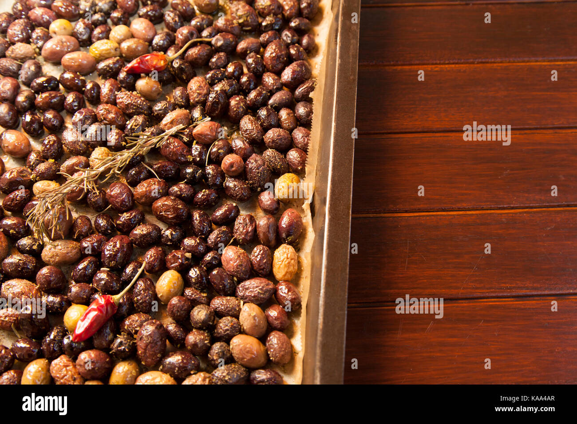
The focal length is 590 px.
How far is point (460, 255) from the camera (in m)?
0.30
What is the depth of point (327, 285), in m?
0.25
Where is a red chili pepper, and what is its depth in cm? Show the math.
Pixel: (156, 60)
Endpoints: (124, 71), (211, 38)
Apparent size = √((211 - 124)² + (71 - 38)²) = 93 px
True size ≈ 5.1 cm
Distance from the camera = focal length · true size / apparent size = 590 · 5.1 / 93 = 32.4 cm
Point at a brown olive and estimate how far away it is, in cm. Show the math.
Pixel: (151, 343)
Endpoints: (148, 366), (154, 319)
Apparent size = √((154 - 148)² + (366 - 319)²) = 47 px
True size ≈ 2.1 cm
Distance from the camera = focal length · true size / apparent size = 590 · 2.1 / 47 = 26.4 cm
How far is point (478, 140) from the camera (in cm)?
32.6
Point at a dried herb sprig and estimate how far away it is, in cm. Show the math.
Pixel: (90, 182)
Endpoints: (30, 223), (208, 117)
Apparent size = √((208 - 30)² + (223 - 117)²) = 207 px
True size ≈ 10.0 cm
Distance from the camera = focal length · true size / apparent size = 590 · 10.0 / 207 = 28.5 cm
